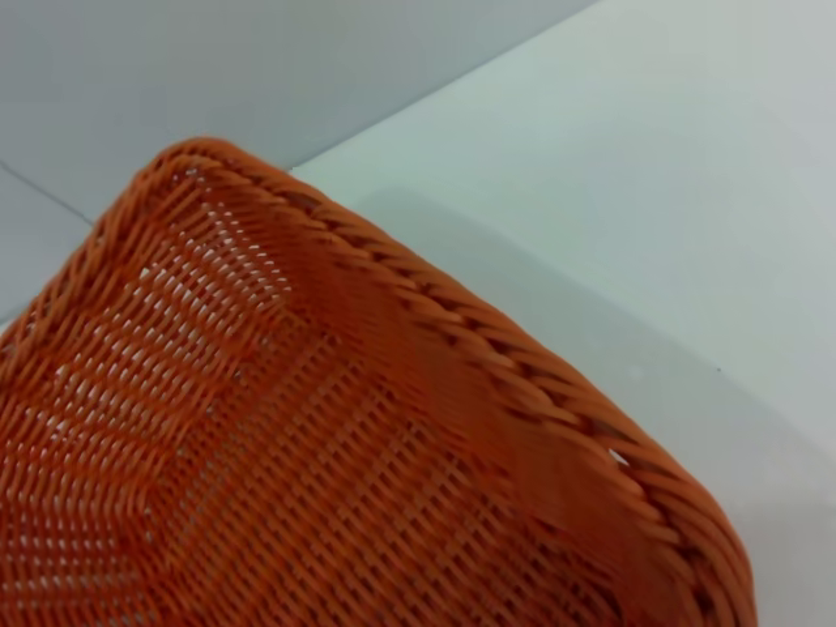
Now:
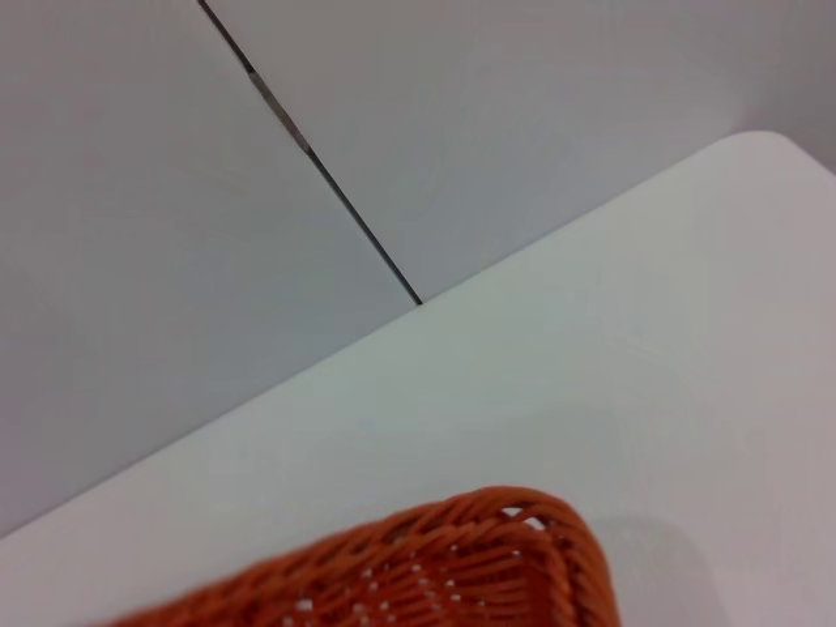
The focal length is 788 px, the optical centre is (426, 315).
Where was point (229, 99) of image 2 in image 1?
out of view
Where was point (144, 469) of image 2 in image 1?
[365, 144]
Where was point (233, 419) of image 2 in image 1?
[462, 90]
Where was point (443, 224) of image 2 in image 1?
out of view
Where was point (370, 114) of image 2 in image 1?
out of view
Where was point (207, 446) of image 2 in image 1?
[434, 119]
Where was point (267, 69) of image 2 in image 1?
out of view
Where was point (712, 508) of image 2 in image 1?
out of view
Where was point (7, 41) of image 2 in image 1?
out of view
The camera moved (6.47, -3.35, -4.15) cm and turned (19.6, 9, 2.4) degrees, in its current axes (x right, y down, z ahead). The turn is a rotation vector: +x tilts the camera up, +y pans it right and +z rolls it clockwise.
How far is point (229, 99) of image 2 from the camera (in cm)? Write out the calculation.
In image 1: out of view, so can't triangulate
Depth ≈ 36.9 cm
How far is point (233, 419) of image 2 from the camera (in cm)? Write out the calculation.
In image 1: (462, 90)
Lens distortion: small
Without the rotation = (462, 90) rotated by (-19.6, -9, -2.4) degrees = (334, 367)
Disparity in x = 334 − 233 = 101 px
Pixels from centre = 334 − 426 = -92 px
Depth = (focal length × move right − pixels from centre × move ahead) ÷ disparity = (788 × 6.47 − (-92) × (-4.15)) ÷ 101 = (5098.36 − 381.8) ÷ 101 = 4716.56 ÷ 101 = 46.7 cm
